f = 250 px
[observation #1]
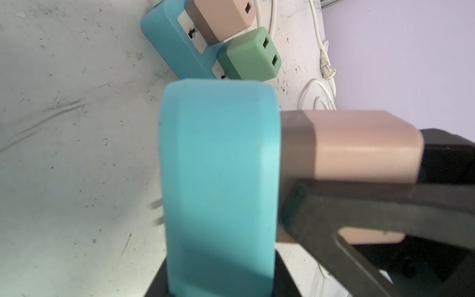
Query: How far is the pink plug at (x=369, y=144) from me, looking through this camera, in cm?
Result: 7.7 centimeters
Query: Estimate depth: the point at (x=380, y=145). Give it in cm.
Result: 7.7 centimeters
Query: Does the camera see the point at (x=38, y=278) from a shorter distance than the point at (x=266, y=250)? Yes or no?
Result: No
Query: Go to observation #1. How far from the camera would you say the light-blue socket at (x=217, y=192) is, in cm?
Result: 6.4 centimeters
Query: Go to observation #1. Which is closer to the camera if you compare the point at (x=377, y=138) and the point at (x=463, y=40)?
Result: The point at (x=377, y=138)
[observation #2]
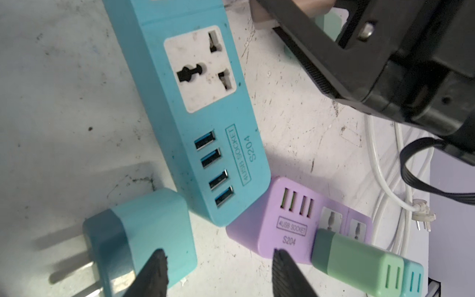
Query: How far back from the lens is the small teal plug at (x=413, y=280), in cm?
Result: 19.9 centimeters
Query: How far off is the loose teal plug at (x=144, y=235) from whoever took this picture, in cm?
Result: 11.3 centimeters
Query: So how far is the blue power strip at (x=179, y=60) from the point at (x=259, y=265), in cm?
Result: 16.0 centimeters
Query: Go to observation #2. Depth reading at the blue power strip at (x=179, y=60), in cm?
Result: 11.1 centimeters
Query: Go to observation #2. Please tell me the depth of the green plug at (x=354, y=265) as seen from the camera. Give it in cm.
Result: 17.0 centimeters
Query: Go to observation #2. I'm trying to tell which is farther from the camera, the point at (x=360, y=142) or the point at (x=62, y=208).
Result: The point at (x=360, y=142)
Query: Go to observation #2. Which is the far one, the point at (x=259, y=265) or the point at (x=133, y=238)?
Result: The point at (x=259, y=265)
